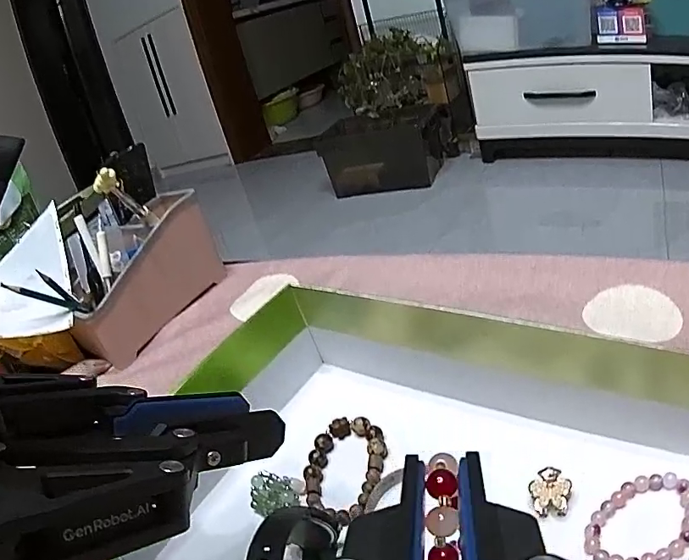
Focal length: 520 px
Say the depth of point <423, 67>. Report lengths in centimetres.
180.1 centimetres.

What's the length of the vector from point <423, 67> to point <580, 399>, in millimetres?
1779 millimetres.

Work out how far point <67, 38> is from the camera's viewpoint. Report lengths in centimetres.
315.6 centimetres.

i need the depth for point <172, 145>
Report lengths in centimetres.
293.4 centimetres.

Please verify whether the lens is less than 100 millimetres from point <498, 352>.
No.

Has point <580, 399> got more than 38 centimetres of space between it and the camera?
No.

